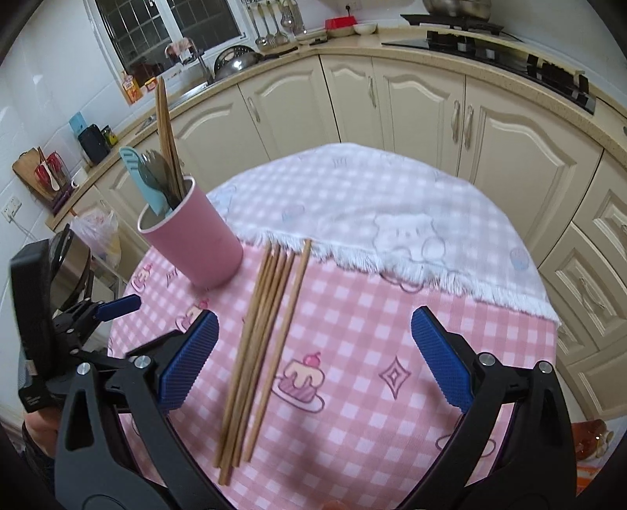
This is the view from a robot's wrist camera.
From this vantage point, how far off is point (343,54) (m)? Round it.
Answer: 0.81 meters, roughly.
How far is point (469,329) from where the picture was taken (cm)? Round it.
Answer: 17 centimeters or so.
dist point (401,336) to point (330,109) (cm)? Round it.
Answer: Somewhere around 130 centimeters.
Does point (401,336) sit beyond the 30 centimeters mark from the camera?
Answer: no
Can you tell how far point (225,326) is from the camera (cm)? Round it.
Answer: Estimated at 23 centimeters.
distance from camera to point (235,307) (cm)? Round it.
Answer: About 24 centimeters.
